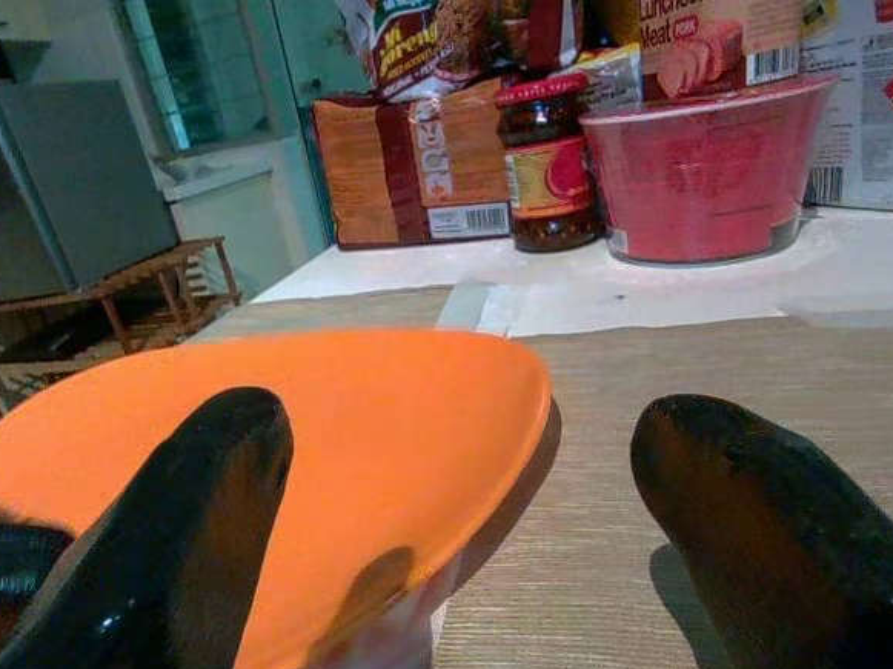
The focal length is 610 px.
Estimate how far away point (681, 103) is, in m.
0.32
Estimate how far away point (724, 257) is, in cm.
33.9
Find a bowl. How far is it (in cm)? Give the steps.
Location: (701, 177)
Edges: (709, 97), (739, 257)
Apparent size = √((739 − 709)² + (257 − 97)²) = 163 px
Real size ≈ 8.8 cm
Depth = focal length × real size ÷ apparent size = 610 × 8.8 ÷ 163 = 32.9 cm
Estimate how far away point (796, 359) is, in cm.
22.4
